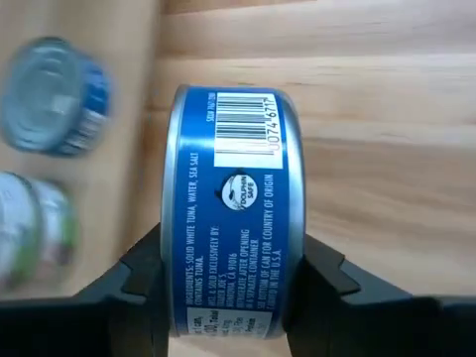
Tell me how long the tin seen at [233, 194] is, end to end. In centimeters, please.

6.8 centimetres

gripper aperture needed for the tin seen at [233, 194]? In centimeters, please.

3.3 centimetres

